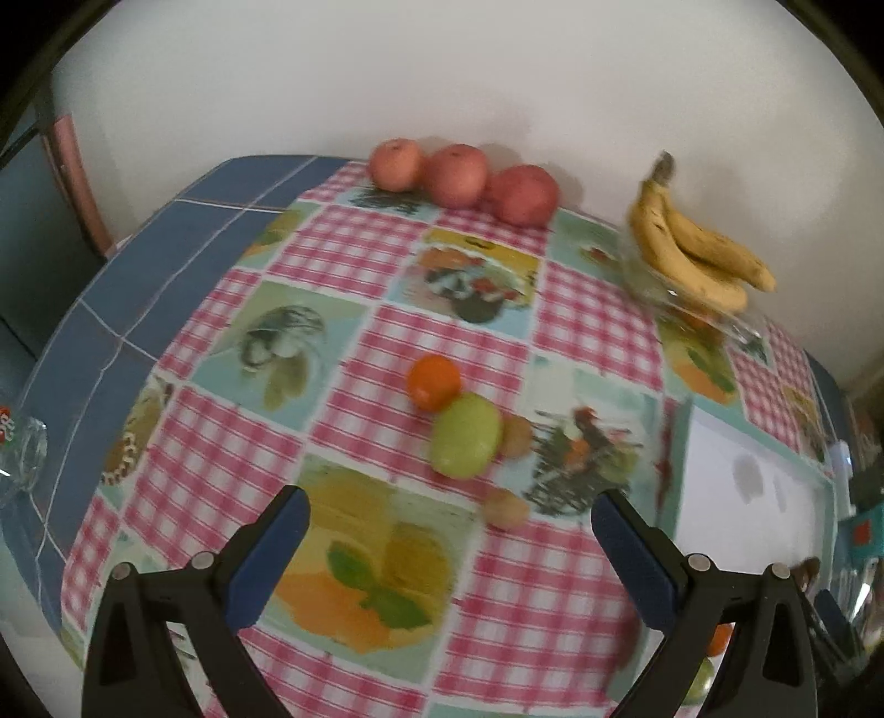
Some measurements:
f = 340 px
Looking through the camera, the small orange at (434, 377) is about 21 cm away.
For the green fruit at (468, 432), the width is 4 cm.
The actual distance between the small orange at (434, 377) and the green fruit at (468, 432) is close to 4 cm.
